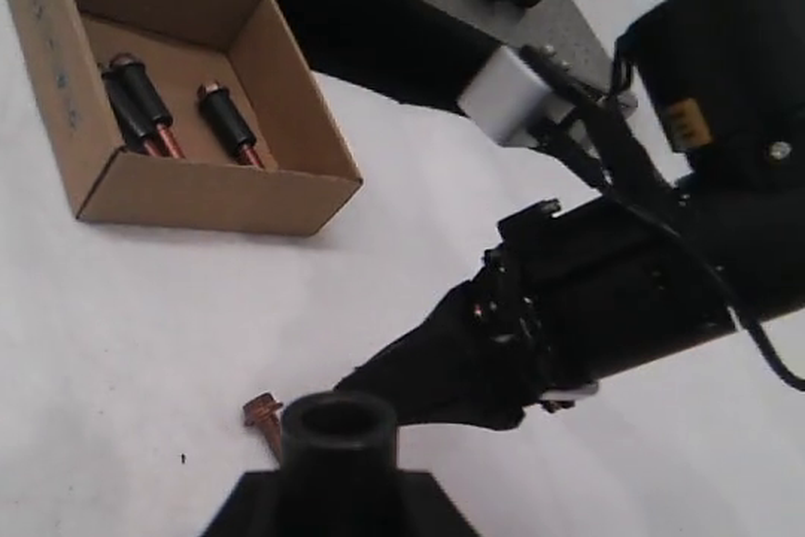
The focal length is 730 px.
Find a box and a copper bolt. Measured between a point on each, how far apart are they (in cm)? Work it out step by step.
Box: at (194, 44), depth ≈ 46.6 cm
Copper bolt: at (260, 410), depth ≈ 32.7 cm
Offset across the image ≈ 22.2 cm
Depth offset = 46.6 - 32.7 = 13.9 cm
Total distance = √(offset across the image² + depth offset²) = √(22.2² + 13.9²) = 26.2 cm
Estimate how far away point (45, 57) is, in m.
0.35
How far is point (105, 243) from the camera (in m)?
0.34
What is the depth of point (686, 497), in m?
0.54
